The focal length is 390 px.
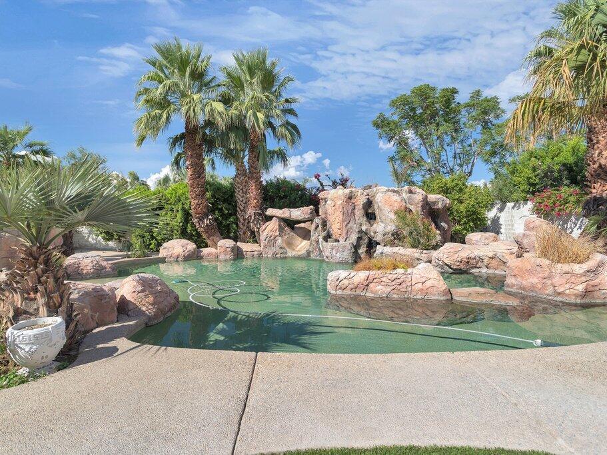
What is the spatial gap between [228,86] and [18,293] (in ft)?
50.6

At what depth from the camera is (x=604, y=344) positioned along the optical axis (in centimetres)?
428

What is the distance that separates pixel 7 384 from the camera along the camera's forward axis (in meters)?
3.31

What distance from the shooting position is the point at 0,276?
9081 mm

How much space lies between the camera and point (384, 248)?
13.0 metres

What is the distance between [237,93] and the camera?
698 inches

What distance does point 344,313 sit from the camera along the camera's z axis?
22.5ft

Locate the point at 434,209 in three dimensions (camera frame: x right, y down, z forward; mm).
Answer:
(5028, -693, 15137)

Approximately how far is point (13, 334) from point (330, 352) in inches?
130

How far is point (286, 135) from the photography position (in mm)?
17647

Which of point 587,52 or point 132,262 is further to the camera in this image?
point 132,262

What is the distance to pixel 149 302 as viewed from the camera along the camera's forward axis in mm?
6106

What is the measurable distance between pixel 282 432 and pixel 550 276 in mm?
7418

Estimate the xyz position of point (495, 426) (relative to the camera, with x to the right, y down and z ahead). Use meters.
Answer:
(1.26, 1.30, 2.59)

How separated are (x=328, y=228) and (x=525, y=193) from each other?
861cm

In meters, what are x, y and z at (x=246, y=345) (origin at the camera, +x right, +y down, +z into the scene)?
(-0.75, 1.54, 5.13)

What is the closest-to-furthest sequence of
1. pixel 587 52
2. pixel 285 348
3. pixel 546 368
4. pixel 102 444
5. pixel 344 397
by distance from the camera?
pixel 102 444 → pixel 344 397 → pixel 546 368 → pixel 285 348 → pixel 587 52

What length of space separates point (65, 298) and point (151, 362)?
1.19 m

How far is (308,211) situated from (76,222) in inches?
552

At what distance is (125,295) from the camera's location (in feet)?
19.6

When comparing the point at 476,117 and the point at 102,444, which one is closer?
the point at 102,444

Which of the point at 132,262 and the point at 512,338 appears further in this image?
the point at 132,262

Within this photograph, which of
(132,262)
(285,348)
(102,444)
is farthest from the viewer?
(132,262)
